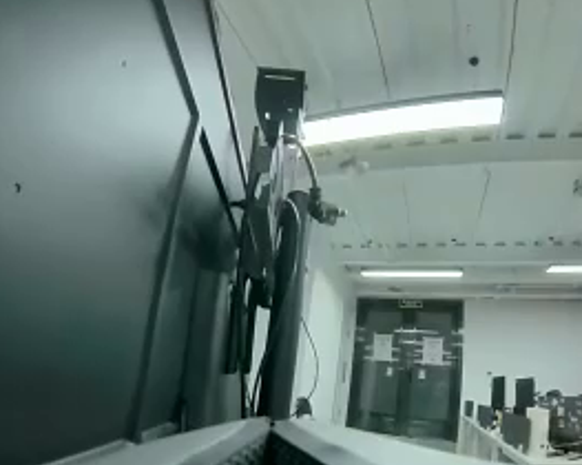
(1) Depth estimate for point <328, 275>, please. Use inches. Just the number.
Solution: 167.1
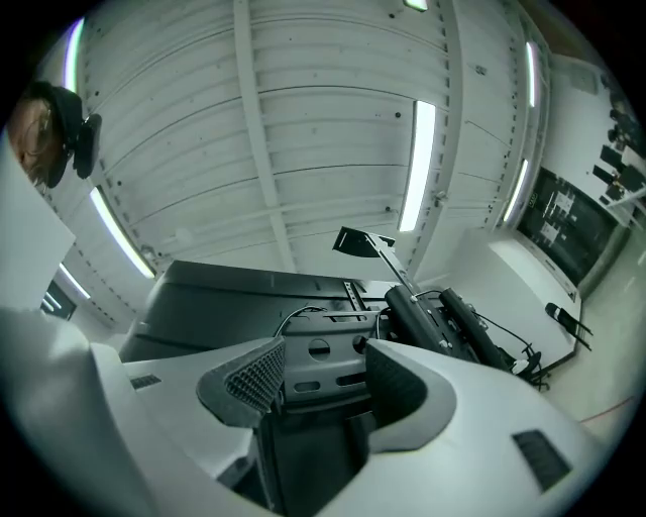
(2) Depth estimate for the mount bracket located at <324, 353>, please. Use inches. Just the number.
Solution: 10.5
